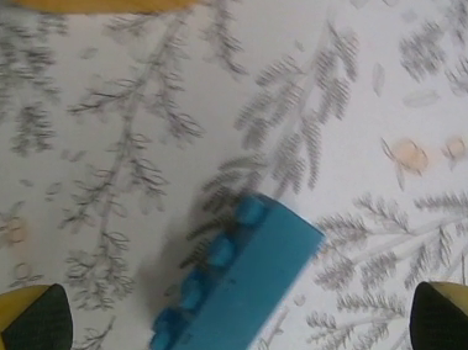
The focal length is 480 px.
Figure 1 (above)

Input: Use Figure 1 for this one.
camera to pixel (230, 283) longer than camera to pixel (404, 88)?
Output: No.
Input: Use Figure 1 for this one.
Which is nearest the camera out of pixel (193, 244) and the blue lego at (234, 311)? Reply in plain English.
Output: The blue lego at (234, 311) sits closer.
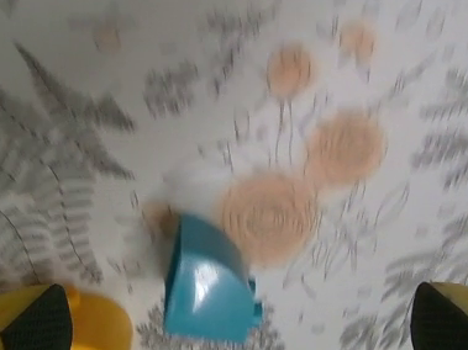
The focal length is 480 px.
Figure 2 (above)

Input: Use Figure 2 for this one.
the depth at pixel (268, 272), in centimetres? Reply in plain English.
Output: The depth is 19.9 cm.
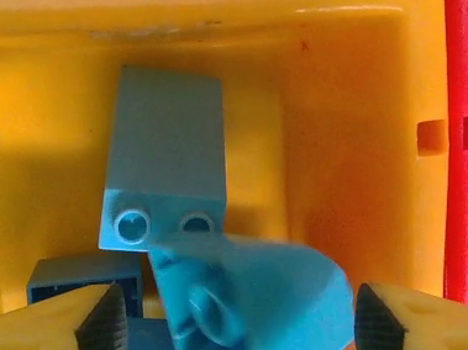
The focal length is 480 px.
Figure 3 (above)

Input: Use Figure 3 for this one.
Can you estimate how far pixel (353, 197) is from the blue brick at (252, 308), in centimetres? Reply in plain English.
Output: Roughly 4.0 cm in a straight line.
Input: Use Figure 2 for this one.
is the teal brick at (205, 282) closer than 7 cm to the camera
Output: No.
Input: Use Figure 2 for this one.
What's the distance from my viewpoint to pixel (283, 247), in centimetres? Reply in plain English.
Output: Depth: 19.6 cm.
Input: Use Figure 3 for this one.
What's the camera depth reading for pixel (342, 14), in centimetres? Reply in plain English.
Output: Estimated at 8.8 cm.
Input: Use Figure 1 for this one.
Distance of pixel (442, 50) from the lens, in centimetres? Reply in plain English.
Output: Around 18.4 cm.
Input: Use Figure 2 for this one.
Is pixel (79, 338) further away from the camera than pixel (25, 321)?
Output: Yes.
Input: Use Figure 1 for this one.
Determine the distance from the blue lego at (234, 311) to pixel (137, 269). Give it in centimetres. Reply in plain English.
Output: I get 4.5 cm.
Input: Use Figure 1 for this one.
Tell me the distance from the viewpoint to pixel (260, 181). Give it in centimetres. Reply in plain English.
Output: I'd estimate 17.9 cm.
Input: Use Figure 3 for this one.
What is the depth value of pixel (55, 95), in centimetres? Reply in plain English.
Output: Maybe 14.9 cm.
